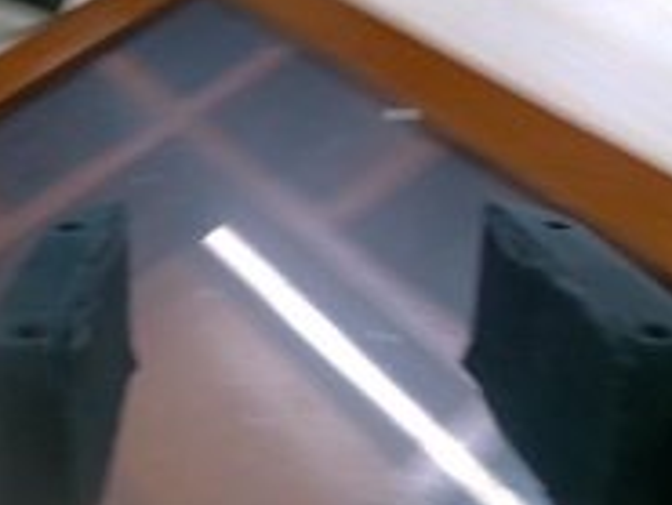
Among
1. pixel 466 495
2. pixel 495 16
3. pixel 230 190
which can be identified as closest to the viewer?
pixel 466 495

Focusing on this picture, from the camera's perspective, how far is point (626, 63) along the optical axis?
0.30 metres

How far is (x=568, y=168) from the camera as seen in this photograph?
0.896 ft

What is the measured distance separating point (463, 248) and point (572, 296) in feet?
0.57

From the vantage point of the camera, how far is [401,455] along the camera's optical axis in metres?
0.22

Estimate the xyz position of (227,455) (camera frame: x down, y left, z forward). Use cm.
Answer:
(5.8, 3.2, 22.5)

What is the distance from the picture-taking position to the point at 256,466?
22.2cm

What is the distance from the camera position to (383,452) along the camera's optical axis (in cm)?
22.1

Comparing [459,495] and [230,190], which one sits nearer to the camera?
[459,495]

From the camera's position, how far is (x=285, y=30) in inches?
13.17

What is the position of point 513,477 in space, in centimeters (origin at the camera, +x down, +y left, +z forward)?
(5.8, -4.5, 21.4)

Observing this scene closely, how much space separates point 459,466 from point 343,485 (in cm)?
3.1

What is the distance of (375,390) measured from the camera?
23.2 centimetres

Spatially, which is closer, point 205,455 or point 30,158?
point 205,455

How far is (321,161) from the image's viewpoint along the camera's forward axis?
28.8 centimetres

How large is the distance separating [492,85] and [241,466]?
167 mm

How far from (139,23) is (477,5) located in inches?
5.88

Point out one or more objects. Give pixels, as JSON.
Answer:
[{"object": "glass", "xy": [321, 325]}]
